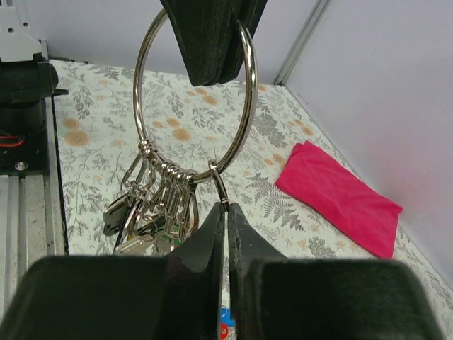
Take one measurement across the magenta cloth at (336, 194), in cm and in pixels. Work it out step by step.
Physical span ≈ 29.3 cm
Opposite edges: (288, 160), (395, 236)
Span in the image = √((395 - 288)² + (236 - 160)²) = 131 px
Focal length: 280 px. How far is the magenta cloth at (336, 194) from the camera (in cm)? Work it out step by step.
Depth = focal length · physical span / span in the image = 280 · 29.3 / 131 = 62.6 cm
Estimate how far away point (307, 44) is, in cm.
91.6
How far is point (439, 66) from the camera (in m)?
0.611
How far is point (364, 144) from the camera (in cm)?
77.7
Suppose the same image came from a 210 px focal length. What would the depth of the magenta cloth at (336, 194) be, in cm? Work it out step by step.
Depth = focal length · physical span / span in the image = 210 · 29.3 / 131 = 47.0 cm
